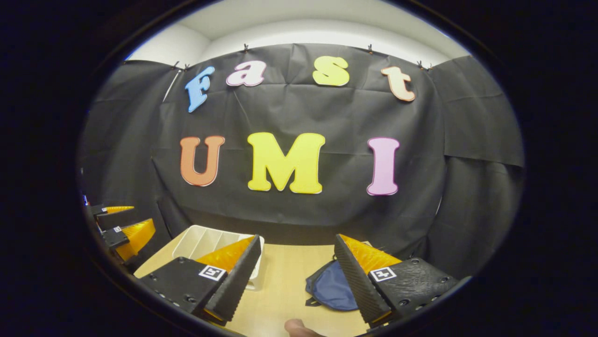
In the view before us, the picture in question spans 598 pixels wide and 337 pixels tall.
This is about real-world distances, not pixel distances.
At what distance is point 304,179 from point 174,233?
1200 mm

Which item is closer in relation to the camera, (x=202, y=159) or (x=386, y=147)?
(x=386, y=147)

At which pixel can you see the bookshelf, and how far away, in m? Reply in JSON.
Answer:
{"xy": [210, 239], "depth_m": 0.578}

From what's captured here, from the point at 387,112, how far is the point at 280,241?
948 mm

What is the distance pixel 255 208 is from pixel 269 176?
0.661ft

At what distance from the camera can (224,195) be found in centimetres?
76.9

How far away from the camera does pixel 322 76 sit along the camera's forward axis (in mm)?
599

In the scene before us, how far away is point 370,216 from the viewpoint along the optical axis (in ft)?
2.288

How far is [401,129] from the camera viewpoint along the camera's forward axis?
60.3 centimetres

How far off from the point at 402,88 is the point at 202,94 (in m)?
1.176

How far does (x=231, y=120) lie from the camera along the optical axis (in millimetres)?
698

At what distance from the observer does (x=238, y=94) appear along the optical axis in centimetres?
65.6

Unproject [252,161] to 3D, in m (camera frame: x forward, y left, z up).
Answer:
(0.726, 0.210, 0.120)

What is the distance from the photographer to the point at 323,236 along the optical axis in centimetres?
73.6

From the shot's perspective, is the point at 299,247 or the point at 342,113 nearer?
the point at 342,113

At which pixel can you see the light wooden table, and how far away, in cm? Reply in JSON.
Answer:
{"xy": [285, 267], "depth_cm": 61.3}

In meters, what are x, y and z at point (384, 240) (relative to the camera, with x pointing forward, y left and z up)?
(0.715, -0.503, -0.375)

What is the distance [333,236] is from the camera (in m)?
0.728

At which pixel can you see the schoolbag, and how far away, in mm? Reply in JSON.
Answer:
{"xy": [331, 290], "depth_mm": 378}
